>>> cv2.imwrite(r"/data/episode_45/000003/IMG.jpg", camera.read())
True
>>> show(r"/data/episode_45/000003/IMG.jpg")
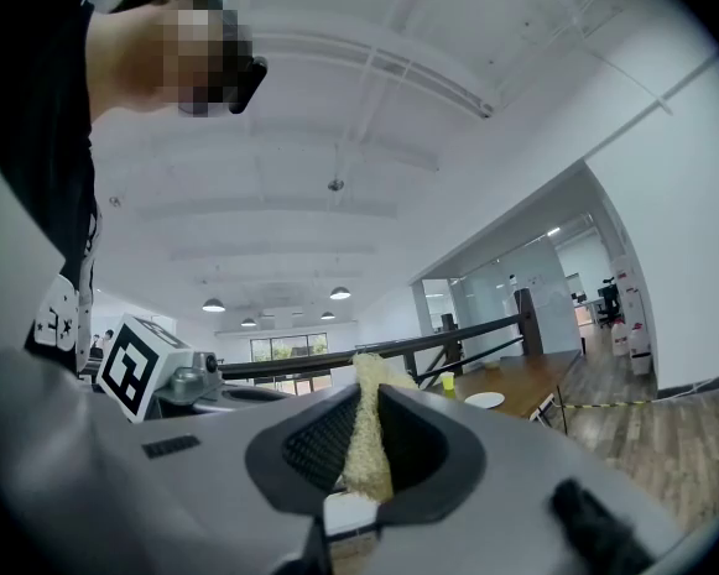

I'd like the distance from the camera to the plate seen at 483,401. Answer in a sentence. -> The plate seen at 483,401 sits about 1.8 ft away.
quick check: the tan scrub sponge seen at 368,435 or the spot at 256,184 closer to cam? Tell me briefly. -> The tan scrub sponge seen at 368,435.
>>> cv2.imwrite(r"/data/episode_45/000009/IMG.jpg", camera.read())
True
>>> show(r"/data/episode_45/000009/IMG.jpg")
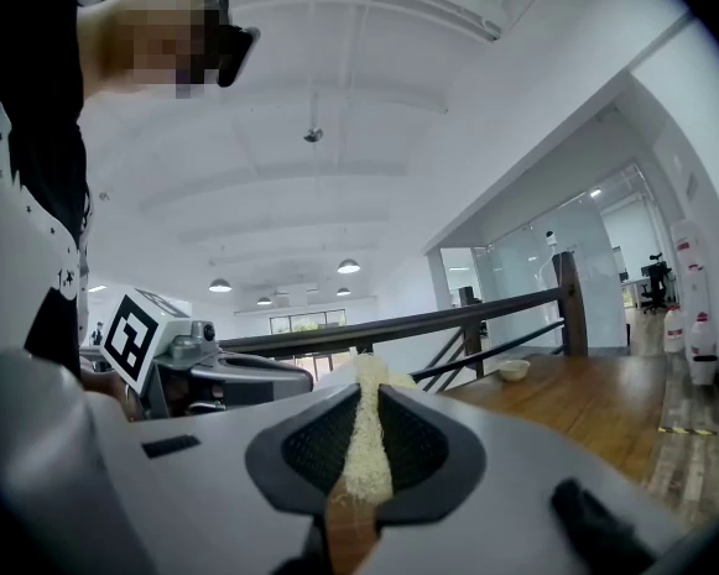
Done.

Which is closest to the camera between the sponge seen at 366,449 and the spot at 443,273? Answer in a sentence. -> The closer one is the sponge seen at 366,449.
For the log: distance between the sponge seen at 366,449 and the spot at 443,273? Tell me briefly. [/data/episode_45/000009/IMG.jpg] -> Close to 12.3 ft.
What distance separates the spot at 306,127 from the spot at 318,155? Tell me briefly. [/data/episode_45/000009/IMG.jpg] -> About 1.7 ft.
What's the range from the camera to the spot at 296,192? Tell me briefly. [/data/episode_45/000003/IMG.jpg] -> Maybe 10.2 ft.
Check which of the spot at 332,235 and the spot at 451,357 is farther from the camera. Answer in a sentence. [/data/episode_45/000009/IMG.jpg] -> My answer is the spot at 332,235.
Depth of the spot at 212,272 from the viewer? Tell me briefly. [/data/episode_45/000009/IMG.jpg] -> 16.8 ft, roughly.
